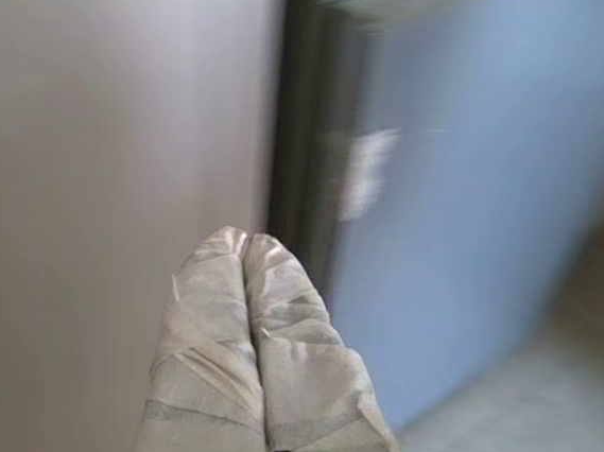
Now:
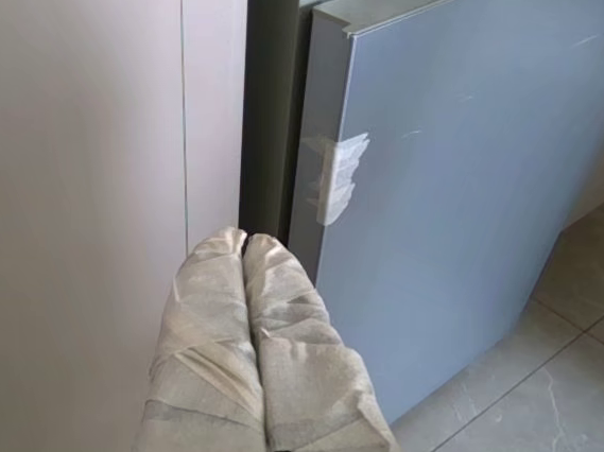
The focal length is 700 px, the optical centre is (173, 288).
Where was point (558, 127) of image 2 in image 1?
[580, 130]
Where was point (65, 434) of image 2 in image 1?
[82, 423]
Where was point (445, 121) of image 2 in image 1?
[466, 120]
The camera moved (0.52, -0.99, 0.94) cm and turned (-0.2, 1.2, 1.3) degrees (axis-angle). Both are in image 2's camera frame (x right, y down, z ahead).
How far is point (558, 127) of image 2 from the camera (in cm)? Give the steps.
In image 1: (580, 130)
Lens distortion: small
Corrected for the turn = (580, 130) rotated by (0.2, -1.2, -1.3) degrees = (557, 120)
Parallax in y = 120 - 127 = -7 px, too small to triangulate
Depth: about 86.6 cm
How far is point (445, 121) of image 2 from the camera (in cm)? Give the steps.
In image 1: (466, 120)
Lens distortion: small
Corrected for the turn = (466, 120) rotated by (0.2, -1.2, -1.3) degrees = (445, 112)
Parallax in y = 112 - 121 = -9 px, too small to triangulate
Depth: about 69.3 cm
